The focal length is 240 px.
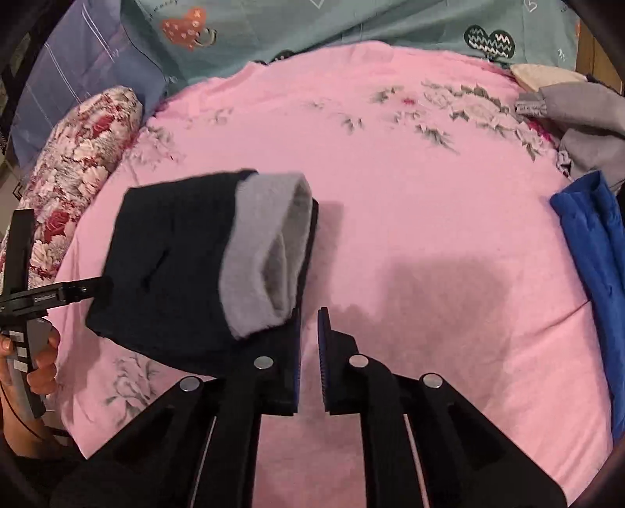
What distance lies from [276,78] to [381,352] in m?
0.489

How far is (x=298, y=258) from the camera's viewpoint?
16.3 cm

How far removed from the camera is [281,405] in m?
0.065

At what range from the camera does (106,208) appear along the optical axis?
1.151 feet

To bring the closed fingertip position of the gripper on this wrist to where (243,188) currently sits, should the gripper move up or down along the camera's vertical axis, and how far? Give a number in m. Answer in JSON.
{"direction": "up", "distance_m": 0.085}

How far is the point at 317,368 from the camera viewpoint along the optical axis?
0.142 m

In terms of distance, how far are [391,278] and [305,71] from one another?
1.408 feet

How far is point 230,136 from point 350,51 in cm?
31.9

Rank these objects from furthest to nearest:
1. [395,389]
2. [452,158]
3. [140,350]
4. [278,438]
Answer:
1. [452,158]
2. [140,350]
3. [278,438]
4. [395,389]

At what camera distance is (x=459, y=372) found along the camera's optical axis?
4.60 inches

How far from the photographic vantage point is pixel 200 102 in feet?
1.303

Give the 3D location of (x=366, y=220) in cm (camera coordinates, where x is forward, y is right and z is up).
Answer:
(19.6, 4.8, 2.8)

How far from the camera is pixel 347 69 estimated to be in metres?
0.340

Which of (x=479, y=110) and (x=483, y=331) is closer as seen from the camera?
(x=483, y=331)

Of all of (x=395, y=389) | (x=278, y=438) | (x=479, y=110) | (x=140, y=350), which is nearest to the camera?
(x=395, y=389)

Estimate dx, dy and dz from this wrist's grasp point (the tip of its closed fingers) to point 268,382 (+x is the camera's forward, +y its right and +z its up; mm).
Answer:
(-57, -15, -6)

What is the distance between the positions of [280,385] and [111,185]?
1.903 ft

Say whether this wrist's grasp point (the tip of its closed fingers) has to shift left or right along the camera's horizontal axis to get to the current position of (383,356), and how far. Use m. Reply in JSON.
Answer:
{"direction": "right", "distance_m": 0.046}

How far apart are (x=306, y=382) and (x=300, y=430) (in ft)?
0.109

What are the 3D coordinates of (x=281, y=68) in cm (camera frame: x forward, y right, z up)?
(40.1, -6.1, 39.8)

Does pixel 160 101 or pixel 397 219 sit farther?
pixel 160 101

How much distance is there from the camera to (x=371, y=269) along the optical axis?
172 mm

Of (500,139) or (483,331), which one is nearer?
(483,331)

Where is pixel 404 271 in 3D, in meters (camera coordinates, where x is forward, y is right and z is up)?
(0.165, 0.069, -0.012)

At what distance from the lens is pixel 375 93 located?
30.2 centimetres

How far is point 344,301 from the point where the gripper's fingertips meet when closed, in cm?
4.2

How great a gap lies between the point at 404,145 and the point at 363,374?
250mm
